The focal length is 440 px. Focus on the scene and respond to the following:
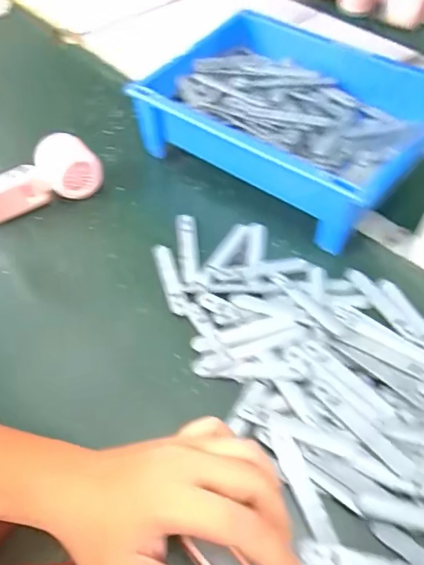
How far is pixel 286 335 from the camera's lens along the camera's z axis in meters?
0.396

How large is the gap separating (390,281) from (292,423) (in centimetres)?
18.4

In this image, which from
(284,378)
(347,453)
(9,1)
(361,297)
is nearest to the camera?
(347,453)

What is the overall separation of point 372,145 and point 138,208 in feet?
0.870

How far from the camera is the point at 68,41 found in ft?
2.652

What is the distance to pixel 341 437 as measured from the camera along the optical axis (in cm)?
33.7

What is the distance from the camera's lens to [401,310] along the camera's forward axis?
423 mm

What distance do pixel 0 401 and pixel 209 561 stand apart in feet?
0.731

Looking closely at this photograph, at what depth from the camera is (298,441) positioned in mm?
335

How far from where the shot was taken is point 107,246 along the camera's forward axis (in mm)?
484

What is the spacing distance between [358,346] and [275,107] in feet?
0.963

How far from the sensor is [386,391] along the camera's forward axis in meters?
0.360

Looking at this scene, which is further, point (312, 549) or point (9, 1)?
point (9, 1)

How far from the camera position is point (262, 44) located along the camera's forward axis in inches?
22.68

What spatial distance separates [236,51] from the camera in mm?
587

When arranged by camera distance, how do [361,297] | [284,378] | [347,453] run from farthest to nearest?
[361,297], [284,378], [347,453]

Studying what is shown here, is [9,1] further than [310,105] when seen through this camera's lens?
Yes

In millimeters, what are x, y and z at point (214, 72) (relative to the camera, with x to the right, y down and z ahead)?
(1, -247, 555)

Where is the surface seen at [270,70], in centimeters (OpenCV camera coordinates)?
(6.7, -24.8, 55.8)

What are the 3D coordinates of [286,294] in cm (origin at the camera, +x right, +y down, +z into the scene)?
(7.1, 1.3, 43.1)

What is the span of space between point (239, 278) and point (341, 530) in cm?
23.9

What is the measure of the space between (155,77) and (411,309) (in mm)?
383

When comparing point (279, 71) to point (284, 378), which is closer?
point (284, 378)
